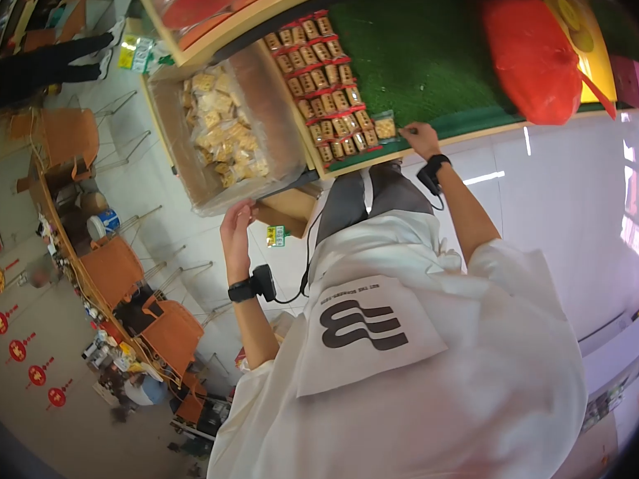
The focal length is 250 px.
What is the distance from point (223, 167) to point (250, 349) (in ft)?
1.878

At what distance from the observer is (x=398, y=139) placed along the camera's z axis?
63.4cm

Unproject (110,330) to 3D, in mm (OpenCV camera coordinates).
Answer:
(-1985, 909, 1694)

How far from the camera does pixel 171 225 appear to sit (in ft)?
6.304

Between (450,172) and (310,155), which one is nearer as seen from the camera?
(450,172)

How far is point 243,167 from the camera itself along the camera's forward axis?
2.405ft

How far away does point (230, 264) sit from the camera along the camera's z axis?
453mm

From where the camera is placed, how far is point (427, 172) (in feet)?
1.681

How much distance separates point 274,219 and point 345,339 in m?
1.413

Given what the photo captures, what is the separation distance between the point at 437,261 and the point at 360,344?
0.206 metres

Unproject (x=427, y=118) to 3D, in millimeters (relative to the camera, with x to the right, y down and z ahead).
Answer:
(303, -330, 596)

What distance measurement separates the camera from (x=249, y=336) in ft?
1.425

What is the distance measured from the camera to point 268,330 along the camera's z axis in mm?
454

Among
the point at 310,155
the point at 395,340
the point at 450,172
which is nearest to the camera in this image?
the point at 395,340

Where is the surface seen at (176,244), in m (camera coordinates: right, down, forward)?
(-1.284, 0.054, 2.016)

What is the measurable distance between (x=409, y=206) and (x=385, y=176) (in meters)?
0.469

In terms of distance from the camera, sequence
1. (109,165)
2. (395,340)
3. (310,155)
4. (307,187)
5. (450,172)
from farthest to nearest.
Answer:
(109,165)
(307,187)
(310,155)
(450,172)
(395,340)

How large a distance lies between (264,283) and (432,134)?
49.6cm

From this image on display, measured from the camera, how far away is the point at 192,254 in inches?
80.62

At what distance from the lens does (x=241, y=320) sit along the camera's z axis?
1.440 feet

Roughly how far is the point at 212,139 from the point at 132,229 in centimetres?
197.7

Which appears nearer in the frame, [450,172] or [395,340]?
[395,340]

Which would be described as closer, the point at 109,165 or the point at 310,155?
the point at 310,155
